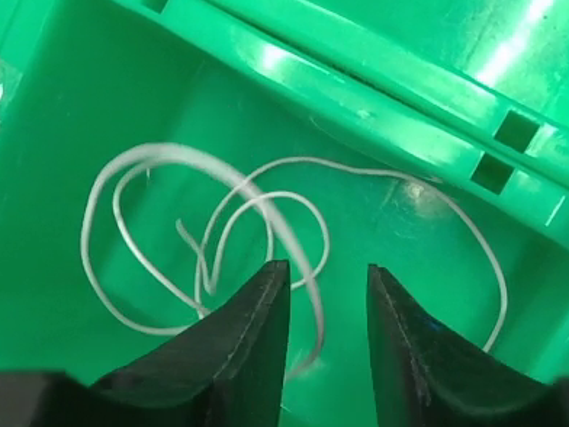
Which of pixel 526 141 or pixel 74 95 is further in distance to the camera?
pixel 74 95

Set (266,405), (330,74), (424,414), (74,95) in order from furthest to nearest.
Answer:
(74,95), (330,74), (266,405), (424,414)

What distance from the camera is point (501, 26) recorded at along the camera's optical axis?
7.24 inches

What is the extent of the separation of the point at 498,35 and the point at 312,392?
0.14 m

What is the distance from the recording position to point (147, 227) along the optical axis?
0.740 feet

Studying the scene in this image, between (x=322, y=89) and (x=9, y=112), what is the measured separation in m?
0.08

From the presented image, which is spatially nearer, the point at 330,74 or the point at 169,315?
the point at 330,74

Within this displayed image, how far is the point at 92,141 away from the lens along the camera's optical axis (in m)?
0.19

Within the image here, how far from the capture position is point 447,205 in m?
0.19

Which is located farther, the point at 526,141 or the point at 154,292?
the point at 154,292

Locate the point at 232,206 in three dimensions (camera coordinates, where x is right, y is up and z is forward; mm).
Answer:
(-19, 2, 214)

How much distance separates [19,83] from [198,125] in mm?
77

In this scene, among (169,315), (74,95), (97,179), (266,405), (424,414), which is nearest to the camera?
(424,414)

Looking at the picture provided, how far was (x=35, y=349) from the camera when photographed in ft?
0.56

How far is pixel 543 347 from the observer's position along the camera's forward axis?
145 millimetres

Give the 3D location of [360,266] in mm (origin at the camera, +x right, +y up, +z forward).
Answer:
(27, -19, 200)

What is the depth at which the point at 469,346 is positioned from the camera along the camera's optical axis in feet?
0.29

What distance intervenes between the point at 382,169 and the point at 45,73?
10.8cm

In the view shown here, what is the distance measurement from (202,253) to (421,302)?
8.3cm

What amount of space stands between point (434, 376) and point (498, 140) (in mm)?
59

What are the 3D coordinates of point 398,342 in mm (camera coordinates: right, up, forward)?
(18, -21, 91)

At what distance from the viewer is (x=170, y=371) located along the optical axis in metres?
0.08

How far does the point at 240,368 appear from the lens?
8.0cm
